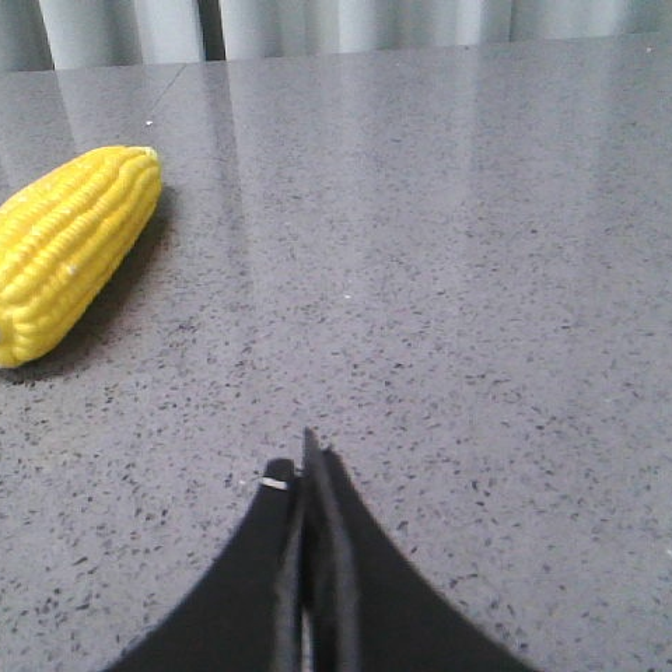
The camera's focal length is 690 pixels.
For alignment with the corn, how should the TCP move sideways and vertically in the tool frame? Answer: 0.092 metres to the left, 0.006 metres up
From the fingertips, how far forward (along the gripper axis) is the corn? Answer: 0.139 metres
